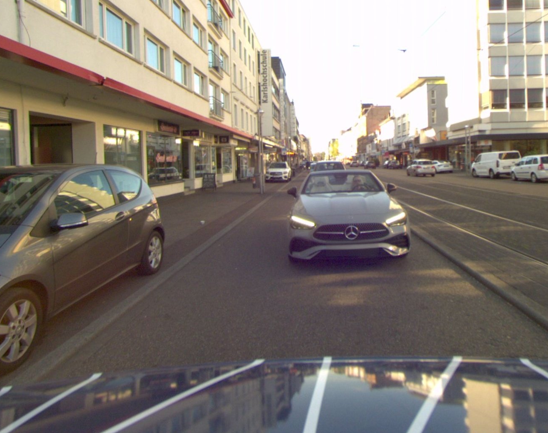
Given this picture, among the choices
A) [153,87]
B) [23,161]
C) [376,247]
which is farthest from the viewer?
[153,87]

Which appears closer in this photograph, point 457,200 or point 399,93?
point 457,200

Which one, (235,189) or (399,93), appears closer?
(235,189)

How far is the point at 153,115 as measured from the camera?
13800 millimetres

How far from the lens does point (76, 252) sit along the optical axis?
13.6 ft

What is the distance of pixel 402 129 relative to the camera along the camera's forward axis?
7079 centimetres

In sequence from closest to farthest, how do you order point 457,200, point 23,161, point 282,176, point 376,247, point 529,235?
1. point 376,247
2. point 529,235
3. point 23,161
4. point 457,200
5. point 282,176

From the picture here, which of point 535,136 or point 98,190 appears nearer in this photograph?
point 98,190

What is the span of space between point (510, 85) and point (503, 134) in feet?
17.3

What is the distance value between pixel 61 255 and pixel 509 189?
19477 mm

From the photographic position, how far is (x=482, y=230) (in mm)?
7839

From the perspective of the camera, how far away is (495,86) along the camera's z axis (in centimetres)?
3306

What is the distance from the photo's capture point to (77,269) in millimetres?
4122

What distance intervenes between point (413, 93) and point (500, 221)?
58.9 meters

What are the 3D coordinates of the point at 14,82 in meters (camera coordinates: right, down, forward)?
(-4.91, -2.64, 7.94)

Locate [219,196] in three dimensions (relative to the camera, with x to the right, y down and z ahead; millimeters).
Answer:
(-2516, -1037, 19480)

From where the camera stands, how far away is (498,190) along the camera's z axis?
17.2 metres

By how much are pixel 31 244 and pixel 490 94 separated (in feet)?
130

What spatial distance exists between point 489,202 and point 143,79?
13.3 m

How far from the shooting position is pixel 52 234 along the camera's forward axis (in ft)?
12.7

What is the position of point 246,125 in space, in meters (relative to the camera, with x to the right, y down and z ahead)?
(-2.25, -8.31, 34.83)

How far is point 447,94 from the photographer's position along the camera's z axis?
171ft

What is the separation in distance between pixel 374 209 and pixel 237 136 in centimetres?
1969
